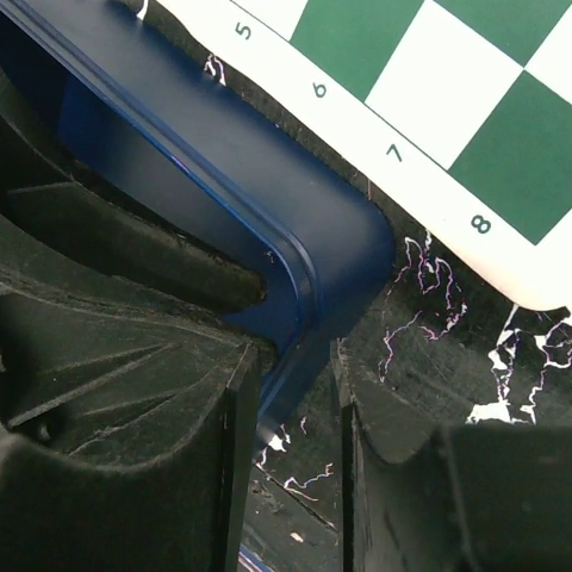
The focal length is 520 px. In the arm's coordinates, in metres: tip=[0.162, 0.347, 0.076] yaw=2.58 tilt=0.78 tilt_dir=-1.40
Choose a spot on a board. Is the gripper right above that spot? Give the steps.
Board: pixel (540, 118)
Spot straight below the gripper: (310, 340)
Gap right in the picture ~ 0.049 m
Gap up in the picture ~ 0.064 m
Picture right, in the arm's axes = (cos(yaw), sin(yaw)) = (cos(2.58), sin(2.58)) = (-0.846, 0.533)
Picture up, in the arm's axes = (-sin(yaw), cos(yaw)) = (-0.533, -0.846)
Move = gap right * picture right + gap up * picture up = 0.049 * (-0.846, 0.533) + 0.064 * (-0.533, -0.846) = (-0.076, -0.028) m
New position = tip + move = (0.162, 0.347) + (-0.076, -0.028) = (0.086, 0.319) m
Length of the move = sqrt((-0.076)**2 + (-0.028)**2) = 0.081 m
Lined up (within 0.02 m)? 0.081 >= 0.02, so no
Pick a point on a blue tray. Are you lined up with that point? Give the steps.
Blue tray: pixel (144, 116)
Spot straight below the gripper: (310, 340)
Gap right in the picture ~ -0.055 m
Gap up in the picture ~ 0.065 m
Picture right, in the arm's axes = (cos(yaw), sin(yaw)) = (cos(2.58), sin(2.58)) = (-0.846, 0.533)
Picture up, in the arm's axes = (-sin(yaw), cos(yaw)) = (-0.533, -0.846)
Move = gap right * picture right + gap up * picture up = -0.055 * (-0.846, 0.533) + 0.065 * (-0.533, -0.846) = (0.012, -0.084) m
New position = tip + move = (0.162, 0.347) + (0.012, -0.084) = (0.174, 0.263) m
Length of the move = sqrt(0.012**2 + (-0.084)**2) = 0.085 m
Lined up (within 0.02 m)? 0.085 >= 0.02, so no
